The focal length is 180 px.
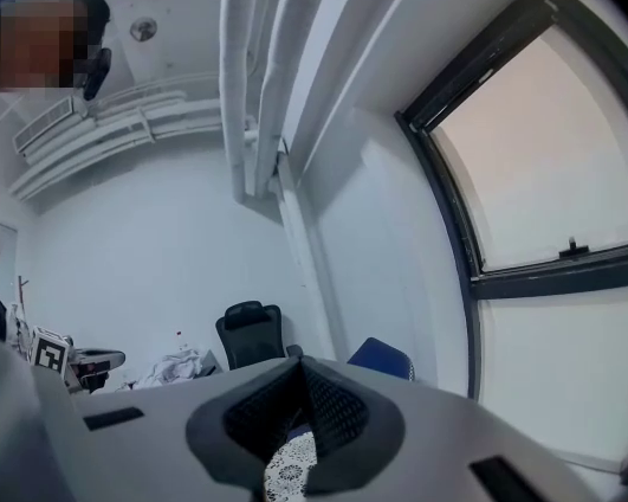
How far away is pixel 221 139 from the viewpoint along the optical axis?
1621 mm

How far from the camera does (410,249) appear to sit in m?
0.600

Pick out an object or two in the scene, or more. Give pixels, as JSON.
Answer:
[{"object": "cushion", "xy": [286, 481]}]

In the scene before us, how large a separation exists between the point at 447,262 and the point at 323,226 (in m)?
0.794

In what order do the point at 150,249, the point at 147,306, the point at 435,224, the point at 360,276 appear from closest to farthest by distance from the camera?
1. the point at 435,224
2. the point at 360,276
3. the point at 147,306
4. the point at 150,249

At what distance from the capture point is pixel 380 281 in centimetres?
78.1

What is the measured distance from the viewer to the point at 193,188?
1.410 meters

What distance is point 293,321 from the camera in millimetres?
1416

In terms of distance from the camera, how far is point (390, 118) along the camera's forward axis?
75.1cm

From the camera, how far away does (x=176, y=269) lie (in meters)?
1.205

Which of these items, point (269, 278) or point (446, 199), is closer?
point (446, 199)

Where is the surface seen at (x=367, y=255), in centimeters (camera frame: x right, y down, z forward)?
(25.6, 1.8, 84.5)

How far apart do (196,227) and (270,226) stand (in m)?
0.634

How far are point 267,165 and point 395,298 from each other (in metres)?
1.131

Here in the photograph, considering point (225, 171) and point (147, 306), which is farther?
point (225, 171)

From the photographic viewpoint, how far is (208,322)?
3.926 feet

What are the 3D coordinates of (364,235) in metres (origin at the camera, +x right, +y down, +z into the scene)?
(0.241, -0.078, 0.839)

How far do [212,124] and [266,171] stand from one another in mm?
804
